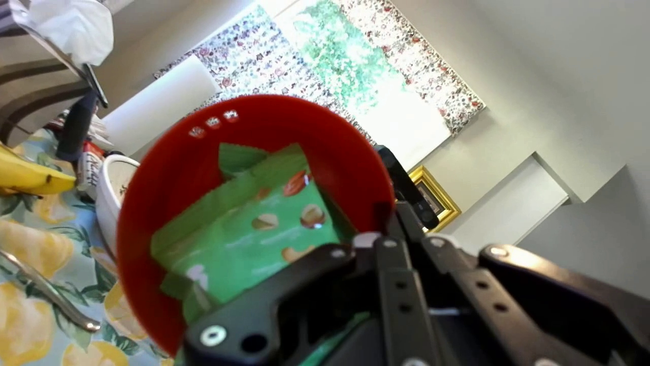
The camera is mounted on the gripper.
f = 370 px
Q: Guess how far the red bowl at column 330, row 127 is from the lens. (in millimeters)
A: 174 mm
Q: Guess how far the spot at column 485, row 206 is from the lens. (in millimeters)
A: 2094 mm
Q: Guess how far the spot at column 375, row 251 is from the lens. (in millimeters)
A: 122 mm
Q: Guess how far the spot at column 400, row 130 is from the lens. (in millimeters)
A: 2115 mm
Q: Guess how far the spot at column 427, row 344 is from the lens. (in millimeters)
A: 74 mm
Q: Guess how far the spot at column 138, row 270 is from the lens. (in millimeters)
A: 153 mm
